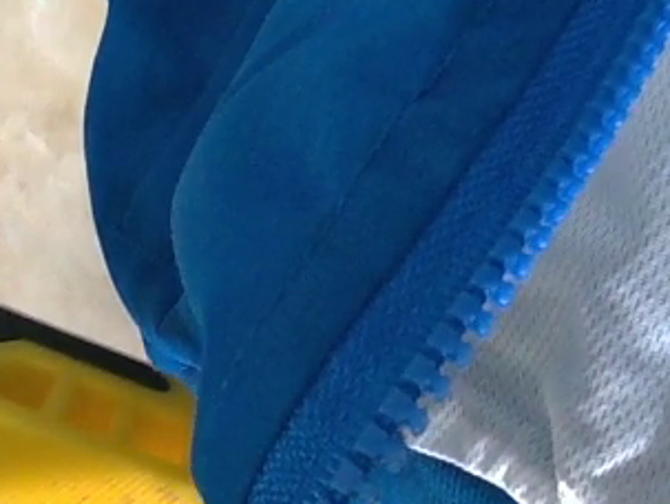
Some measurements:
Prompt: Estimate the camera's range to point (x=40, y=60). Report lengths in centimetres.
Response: 31.0 cm

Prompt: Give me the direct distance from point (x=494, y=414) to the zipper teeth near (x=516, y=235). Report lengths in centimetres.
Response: 13.1 cm

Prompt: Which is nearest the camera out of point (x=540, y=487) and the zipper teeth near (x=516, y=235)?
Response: The zipper teeth near (x=516, y=235)

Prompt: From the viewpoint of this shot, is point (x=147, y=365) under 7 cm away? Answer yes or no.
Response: No

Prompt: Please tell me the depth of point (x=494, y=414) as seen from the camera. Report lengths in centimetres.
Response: 20.8 cm

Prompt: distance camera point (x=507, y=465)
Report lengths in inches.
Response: 8.0 in

